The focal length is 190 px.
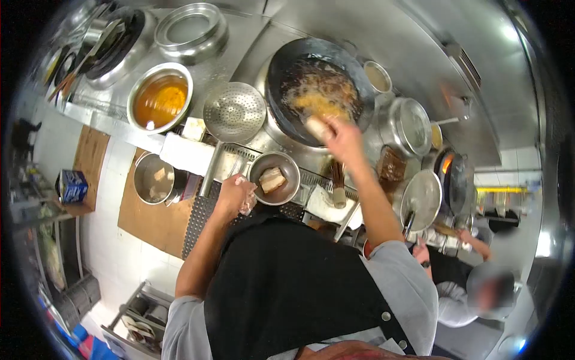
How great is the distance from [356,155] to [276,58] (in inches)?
18.49

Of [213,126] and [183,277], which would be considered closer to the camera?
[183,277]

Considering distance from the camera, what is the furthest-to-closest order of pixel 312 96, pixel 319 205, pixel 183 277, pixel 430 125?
pixel 430 125, pixel 319 205, pixel 312 96, pixel 183 277

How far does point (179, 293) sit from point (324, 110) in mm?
741

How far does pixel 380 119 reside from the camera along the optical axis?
3.069ft

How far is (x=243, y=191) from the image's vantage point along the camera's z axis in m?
0.468

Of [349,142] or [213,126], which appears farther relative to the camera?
[213,126]

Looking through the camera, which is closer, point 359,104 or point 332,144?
point 332,144

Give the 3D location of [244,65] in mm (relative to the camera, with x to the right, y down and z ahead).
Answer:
(-227, -571, 757)

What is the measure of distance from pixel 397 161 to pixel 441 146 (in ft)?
1.480

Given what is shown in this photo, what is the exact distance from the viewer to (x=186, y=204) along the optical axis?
1350 mm

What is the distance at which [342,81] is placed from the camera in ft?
2.230

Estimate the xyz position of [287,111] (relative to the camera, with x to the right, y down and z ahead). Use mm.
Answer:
(-10, -238, 602)

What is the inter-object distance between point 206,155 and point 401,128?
0.913 meters

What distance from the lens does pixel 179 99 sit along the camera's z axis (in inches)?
25.04

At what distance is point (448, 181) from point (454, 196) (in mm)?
144

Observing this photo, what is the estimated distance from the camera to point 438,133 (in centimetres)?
94.3

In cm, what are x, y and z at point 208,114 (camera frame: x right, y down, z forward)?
(-31.3, -25.7, 62.5)

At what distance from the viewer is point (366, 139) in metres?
0.951

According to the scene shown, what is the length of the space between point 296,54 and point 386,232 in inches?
27.26

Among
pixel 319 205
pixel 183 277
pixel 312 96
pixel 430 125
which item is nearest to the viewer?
pixel 183 277

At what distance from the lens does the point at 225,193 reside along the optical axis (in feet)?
1.470

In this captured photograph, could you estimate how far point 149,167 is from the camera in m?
0.807
